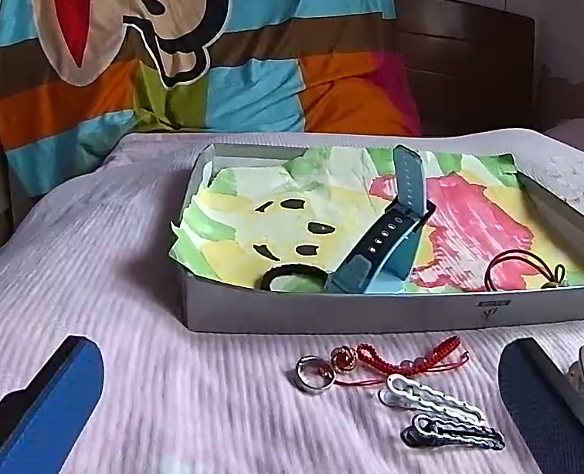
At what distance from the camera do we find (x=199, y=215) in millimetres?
359

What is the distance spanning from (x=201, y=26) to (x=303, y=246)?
1.26 meters

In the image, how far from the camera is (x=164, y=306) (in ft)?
0.85

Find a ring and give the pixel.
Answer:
[312, 374]

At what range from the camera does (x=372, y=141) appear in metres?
0.61

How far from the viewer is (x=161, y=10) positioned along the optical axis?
52.29 inches

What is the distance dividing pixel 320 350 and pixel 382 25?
4.896 ft

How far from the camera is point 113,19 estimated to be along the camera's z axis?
1.20 metres

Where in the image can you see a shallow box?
(418, 310)

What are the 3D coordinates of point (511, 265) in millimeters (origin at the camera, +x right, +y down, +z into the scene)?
(180, 26, 362)

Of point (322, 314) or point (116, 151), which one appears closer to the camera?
point (322, 314)

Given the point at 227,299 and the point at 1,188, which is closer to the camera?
the point at 227,299

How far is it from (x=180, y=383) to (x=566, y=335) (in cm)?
24.1

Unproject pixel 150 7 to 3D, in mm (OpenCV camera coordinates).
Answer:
(-444, -704, 1303)

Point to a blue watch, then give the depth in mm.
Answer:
(378, 252), 264 mm

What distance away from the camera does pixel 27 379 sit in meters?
0.17

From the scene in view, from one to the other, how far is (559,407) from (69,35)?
1.41 metres

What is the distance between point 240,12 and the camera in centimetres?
139.8

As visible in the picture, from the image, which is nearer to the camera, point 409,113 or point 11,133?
point 11,133

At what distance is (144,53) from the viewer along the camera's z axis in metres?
1.25
